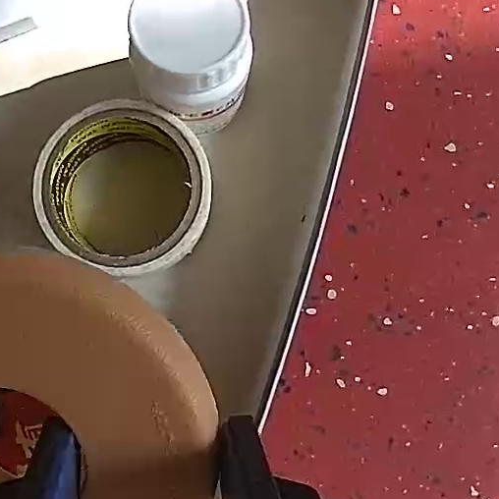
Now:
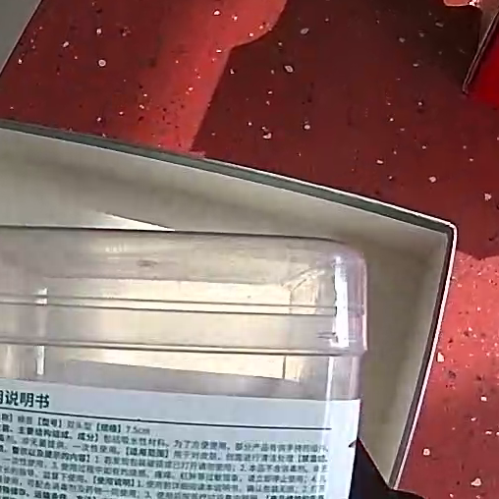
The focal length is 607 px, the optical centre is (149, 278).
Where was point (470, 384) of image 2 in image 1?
[430, 39]
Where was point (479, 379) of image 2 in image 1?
[441, 36]
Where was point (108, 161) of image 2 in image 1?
out of view
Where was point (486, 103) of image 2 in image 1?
out of view
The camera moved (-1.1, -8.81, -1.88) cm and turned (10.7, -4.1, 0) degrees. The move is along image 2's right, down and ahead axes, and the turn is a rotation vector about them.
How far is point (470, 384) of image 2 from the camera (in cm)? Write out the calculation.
Same point in image 1: (430, 39)
Lens distortion: too large to triangulate
Estimated depth ≈ 20.5 cm
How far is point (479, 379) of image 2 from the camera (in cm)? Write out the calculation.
Same point in image 1: (441, 36)
Lens distortion: too large to triangulate
Estimated depth ≈ 20.5 cm
